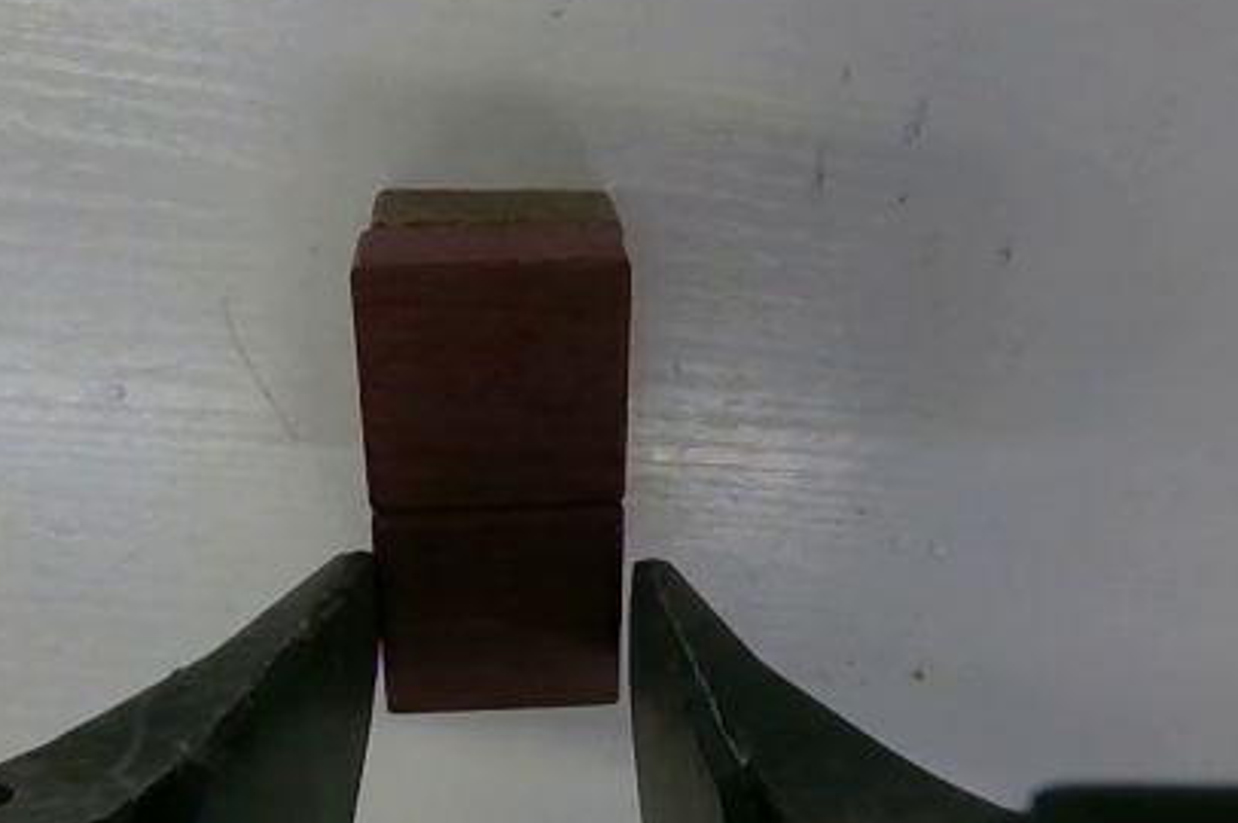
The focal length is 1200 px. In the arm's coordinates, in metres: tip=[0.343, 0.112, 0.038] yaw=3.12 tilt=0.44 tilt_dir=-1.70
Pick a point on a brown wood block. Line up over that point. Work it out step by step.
Brown wood block: pixel (501, 602)
Where the gripper would land: (498, 586)
Error right in the picture: about 0.000 m
Error up in the picture: about 0.000 m
Picture right, in the arm's axes = (cos(yaw), sin(yaw)) = (cos(3.12), sin(3.12)) = (-1.000, 0.022)
Picture up, in the arm's axes = (-sin(yaw), cos(yaw)) = (-0.022, -1.000)
Move = error right * picture right + error up * picture up = 0.000 * (-1.000, 0.022) + 0.000 * (-0.022, -1.000) = (0.000, 0.000) m
Goal = tip + move = (0.343, 0.112) + (0.000, 0.000) = (0.343, 0.112) m
Length of the move = sqrt(0.000^2 + 0.000^2) = 0.000 m
Lined up already (within 0.02 m)? 0.000 < 0.02, so yes
